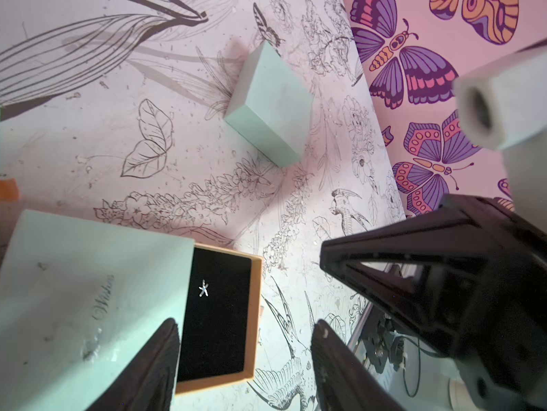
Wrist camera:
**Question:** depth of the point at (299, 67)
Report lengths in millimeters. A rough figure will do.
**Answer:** 367 millimeters.

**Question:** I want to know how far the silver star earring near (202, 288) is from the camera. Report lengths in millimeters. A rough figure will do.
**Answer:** 170 millimeters.

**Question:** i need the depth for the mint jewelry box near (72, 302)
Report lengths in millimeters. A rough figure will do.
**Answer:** 103 millimeters.

